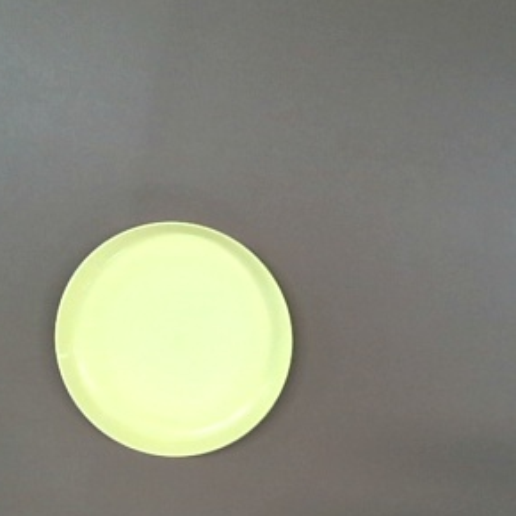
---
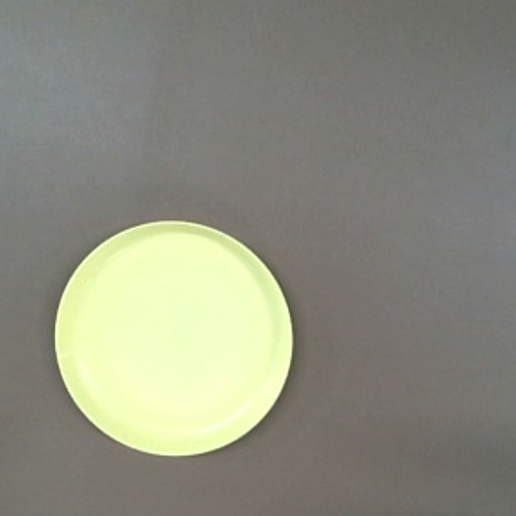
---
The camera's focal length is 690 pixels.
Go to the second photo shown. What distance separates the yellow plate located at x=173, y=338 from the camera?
0.55 m.
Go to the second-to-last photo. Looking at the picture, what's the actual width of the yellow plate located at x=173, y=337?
0.19 m.
